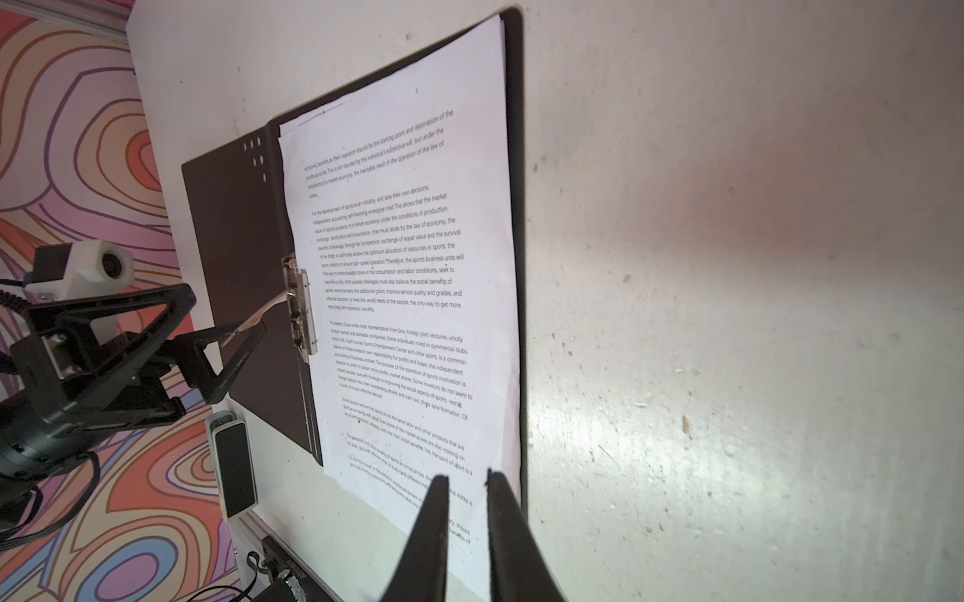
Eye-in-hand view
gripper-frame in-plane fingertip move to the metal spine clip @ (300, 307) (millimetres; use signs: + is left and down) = [+150, +60]
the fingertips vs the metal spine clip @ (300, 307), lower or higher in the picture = lower
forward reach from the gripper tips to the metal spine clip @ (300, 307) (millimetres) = 216
